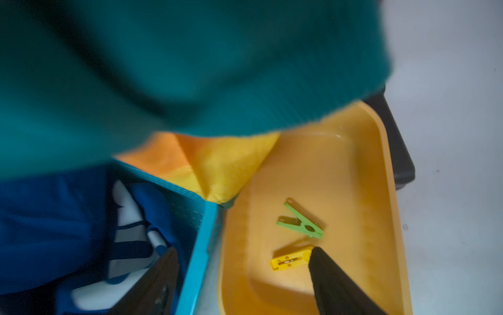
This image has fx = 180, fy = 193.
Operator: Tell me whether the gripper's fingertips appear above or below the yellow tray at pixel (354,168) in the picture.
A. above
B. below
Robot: B
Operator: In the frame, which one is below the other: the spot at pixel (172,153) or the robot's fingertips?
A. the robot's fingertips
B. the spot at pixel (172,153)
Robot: A
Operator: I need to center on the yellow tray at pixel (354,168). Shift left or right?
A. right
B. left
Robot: A
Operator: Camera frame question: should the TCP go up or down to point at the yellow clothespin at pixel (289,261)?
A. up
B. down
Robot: B
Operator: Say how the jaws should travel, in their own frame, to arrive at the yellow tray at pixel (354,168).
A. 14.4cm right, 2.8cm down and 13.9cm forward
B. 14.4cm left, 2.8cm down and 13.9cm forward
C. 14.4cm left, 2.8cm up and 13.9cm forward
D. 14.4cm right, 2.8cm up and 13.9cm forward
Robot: A
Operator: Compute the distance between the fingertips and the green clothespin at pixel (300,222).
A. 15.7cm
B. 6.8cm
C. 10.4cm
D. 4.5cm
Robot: A
